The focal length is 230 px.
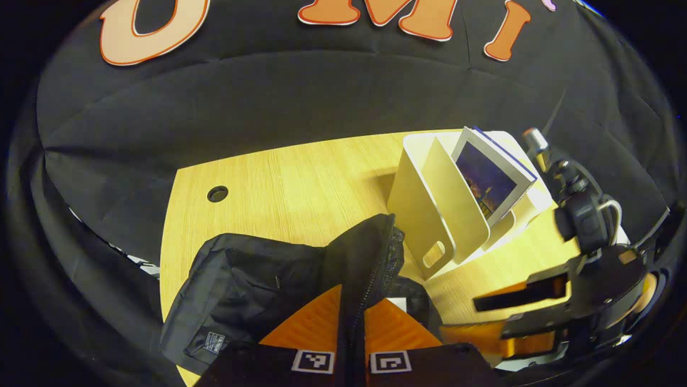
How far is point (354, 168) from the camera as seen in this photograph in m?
0.613

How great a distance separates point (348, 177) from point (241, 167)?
0.984 feet

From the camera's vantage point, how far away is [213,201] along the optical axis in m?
0.504

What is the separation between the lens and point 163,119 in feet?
1.307

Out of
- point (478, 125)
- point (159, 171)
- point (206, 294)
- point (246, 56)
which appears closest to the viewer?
point (206, 294)

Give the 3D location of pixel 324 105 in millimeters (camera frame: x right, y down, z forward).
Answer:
(-49, -256, 546)

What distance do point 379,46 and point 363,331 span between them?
56.5 cm

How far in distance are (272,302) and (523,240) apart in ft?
2.073

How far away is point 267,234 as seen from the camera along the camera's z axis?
45.4 cm

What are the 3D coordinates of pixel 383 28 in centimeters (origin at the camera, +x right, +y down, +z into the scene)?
(8.7, -40.9, 37.2)

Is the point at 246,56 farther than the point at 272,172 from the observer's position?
No

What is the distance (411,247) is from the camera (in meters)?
0.441

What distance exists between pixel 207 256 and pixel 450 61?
0.764 m

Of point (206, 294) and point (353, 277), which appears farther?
point (206, 294)

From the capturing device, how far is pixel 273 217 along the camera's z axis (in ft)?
1.594

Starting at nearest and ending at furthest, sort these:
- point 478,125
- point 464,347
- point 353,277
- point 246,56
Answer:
point 464,347 → point 353,277 → point 246,56 → point 478,125

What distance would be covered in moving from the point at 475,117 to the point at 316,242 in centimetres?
73.2

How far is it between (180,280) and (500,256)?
28.81 inches

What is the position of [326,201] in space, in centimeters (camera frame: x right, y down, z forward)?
(-4.1, 2.1, 52.9)

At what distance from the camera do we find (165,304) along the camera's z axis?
307 millimetres

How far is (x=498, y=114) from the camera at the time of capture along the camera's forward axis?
0.662m

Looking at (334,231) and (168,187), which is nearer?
(334,231)

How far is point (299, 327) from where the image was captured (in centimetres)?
8.8
